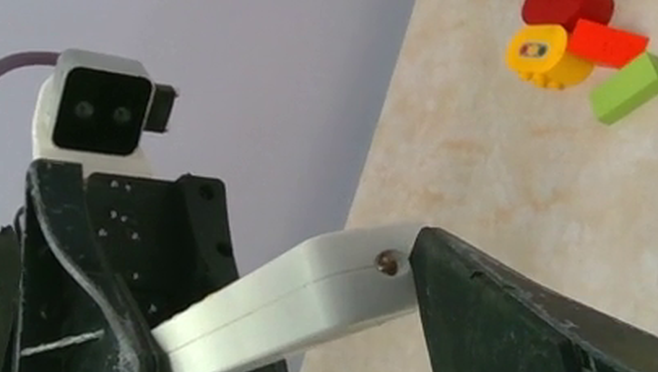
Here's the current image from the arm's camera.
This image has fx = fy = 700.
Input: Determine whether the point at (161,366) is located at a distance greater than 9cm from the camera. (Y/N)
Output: Y
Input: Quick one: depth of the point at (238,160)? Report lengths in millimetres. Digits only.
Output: 786
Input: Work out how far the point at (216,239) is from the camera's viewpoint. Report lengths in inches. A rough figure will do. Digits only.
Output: 11
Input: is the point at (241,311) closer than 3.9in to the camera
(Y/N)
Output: N
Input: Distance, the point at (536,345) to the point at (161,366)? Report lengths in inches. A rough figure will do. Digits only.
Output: 5
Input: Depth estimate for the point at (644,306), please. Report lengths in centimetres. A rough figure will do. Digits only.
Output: 46
